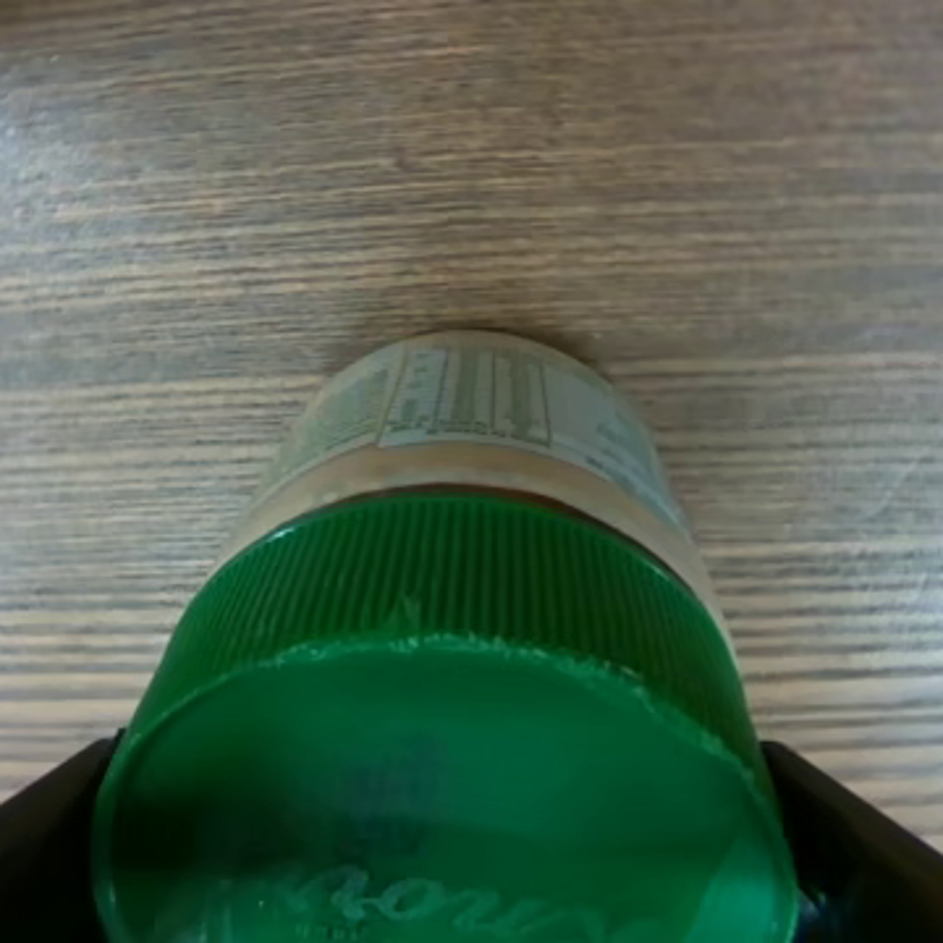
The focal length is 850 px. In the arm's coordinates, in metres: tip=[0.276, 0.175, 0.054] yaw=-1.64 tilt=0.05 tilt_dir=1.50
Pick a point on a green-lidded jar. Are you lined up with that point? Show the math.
Green-lidded jar: at (438, 758)
Where the gripper would land: (461, 510)
Error right in the image ≈ 0.000 m
Error up in the image ≈ 0.022 m, ignoring height (the point only appears below the landing spot because of the viewpoint)
Image right, in the arm's axes = (cos(yaw), sin(yaw)) = (cos(-1.64), sin(-1.64)) = (-0.069, -0.998)
Image up, in the arm's axes = (-sin(yaw), cos(yaw)) = (0.998, -0.069)
Move = error right * image right + error up * image up = 0.000 * (-0.069, -0.998) + 0.022 * (0.998, -0.069) = (0.022, -0.002) m
Goal = tip + move = (0.276, 0.175) + (0.022, -0.002) = (0.298, 0.173) m
Length of the move = sqrt(0.022^2 + (-0.002)^2) = 0.022 m
Lined up (within 0.02 m)? 0.022 >= 0.02, so no
